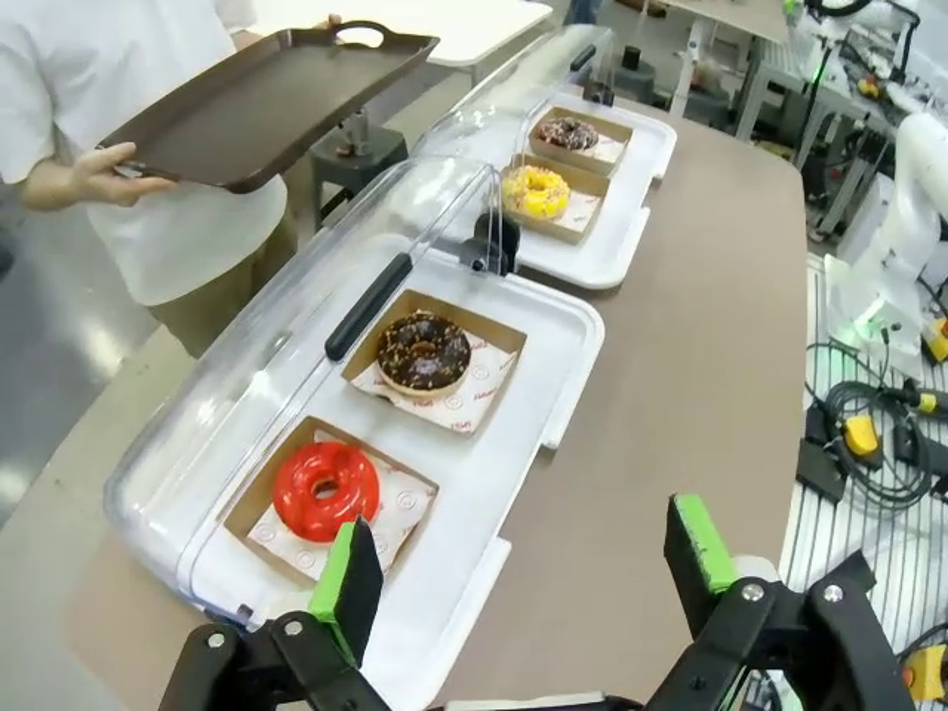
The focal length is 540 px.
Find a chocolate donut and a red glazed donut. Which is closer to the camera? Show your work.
Chocolate donut: pixel (422, 356), depth ≈ 51.8 cm
Red glazed donut: pixel (328, 485), depth ≈ 44.5 cm
Comparison: 44.5 < 51.8
Answer: red glazed donut
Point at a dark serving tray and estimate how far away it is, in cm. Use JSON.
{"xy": [245, 119], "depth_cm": 53.2}
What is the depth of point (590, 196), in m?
0.721
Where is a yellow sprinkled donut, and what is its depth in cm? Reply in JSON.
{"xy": [535, 191], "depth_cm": 67.1}
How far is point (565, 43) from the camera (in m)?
0.633
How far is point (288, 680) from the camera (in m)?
0.088
